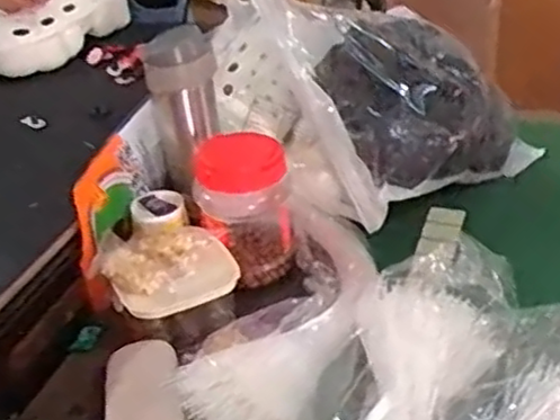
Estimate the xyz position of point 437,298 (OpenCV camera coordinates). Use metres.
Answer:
(0.139, 0.078, 0.691)

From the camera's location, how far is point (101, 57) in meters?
1.033

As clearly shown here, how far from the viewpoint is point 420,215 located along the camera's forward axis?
0.833 m

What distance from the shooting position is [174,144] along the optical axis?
0.824 m

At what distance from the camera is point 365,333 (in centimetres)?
65.8

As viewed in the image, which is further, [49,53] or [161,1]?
[161,1]

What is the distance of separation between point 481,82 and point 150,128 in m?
0.356

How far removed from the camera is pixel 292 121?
0.869m

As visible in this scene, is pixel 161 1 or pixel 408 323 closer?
pixel 408 323

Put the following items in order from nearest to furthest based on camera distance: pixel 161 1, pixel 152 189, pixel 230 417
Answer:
pixel 230 417 → pixel 152 189 → pixel 161 1

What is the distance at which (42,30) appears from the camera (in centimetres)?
101.5

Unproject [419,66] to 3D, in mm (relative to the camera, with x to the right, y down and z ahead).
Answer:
(146, -150, 821)

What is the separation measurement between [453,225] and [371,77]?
183 millimetres

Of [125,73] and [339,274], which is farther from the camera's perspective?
[125,73]

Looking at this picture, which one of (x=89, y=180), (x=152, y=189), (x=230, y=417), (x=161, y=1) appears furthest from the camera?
(x=161, y=1)

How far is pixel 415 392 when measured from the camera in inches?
23.76

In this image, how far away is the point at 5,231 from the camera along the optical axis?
68.7cm

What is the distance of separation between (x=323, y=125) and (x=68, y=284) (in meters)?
0.314

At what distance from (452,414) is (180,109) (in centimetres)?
39.1

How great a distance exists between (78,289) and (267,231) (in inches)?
8.07

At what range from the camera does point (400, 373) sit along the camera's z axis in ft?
2.027

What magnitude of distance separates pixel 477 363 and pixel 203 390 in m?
0.222

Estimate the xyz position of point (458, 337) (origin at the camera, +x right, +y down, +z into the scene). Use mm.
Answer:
(146, 105, 645)
